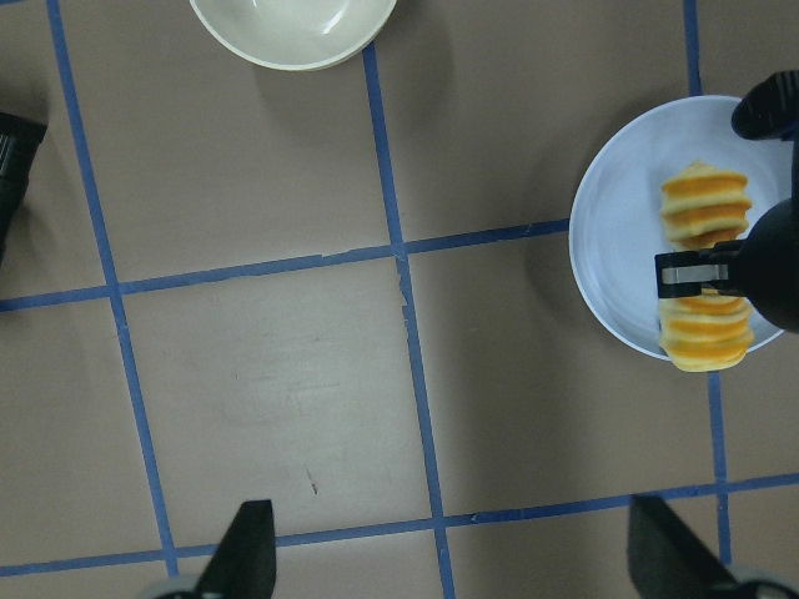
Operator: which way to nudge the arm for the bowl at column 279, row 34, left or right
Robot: For the bowl at column 279, row 34, it's left.
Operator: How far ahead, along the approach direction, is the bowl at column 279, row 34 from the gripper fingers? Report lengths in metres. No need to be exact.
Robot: 0.29 m ahead.
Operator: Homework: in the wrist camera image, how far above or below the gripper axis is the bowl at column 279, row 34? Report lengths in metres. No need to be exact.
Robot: Looks like 0.22 m up.
